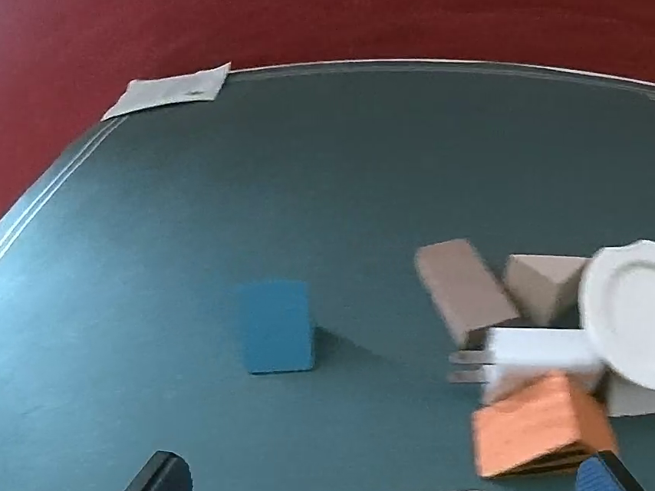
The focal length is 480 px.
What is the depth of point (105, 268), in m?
0.247
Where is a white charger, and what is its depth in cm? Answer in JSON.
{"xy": [538, 352], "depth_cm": 16.4}
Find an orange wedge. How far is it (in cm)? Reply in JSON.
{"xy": [538, 427], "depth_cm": 15.2}
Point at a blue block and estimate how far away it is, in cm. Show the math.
Pixel: (275, 325)
Opposite edges: (272, 281), (279, 373)
Apparent size = √((279 - 272)² + (373 - 281)²) = 92 px
True size ≈ 3.8 cm
Distance = focal length × true size / apparent size = 480 × 3.8 / 92 = 19.8 cm
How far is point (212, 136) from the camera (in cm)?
36.9
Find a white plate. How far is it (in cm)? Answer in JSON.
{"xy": [651, 316], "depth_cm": 16.6}
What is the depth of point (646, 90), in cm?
47.6
